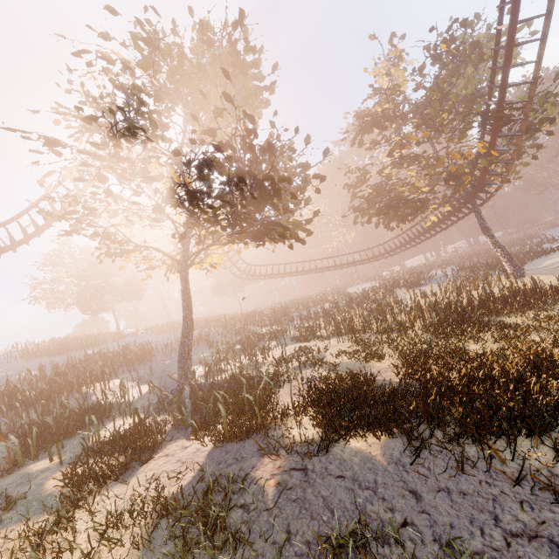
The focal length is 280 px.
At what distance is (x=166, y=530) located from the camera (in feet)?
15.6

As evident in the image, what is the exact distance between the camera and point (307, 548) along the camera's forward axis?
3.81 metres

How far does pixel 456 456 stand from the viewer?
4820mm

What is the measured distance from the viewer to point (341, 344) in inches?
583

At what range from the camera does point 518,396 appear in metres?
5.81

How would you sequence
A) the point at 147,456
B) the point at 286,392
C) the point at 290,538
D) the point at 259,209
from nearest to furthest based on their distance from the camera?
the point at 290,538, the point at 147,456, the point at 286,392, the point at 259,209

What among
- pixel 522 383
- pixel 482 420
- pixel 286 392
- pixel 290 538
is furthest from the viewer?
pixel 286 392

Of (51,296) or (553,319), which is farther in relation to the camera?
(51,296)

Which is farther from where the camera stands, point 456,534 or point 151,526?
point 151,526

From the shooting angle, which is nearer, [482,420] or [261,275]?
[482,420]

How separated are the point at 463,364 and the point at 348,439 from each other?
4767mm

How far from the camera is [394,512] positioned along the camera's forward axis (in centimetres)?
404

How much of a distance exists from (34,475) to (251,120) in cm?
1188

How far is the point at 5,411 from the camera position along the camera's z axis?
11891mm

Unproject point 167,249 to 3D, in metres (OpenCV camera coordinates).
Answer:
(-19.50, -5.24, 48.56)

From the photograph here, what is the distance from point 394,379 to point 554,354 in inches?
168

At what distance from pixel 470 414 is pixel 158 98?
14025 millimetres

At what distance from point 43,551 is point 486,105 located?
1016 inches

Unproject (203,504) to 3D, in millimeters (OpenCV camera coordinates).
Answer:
(-1310, 3901, 4848)

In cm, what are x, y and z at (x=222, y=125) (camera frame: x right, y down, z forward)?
(-273, -737, 1336)

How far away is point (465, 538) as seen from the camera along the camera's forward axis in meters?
3.42

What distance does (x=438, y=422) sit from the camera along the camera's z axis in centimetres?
575

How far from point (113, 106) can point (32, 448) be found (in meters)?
12.4
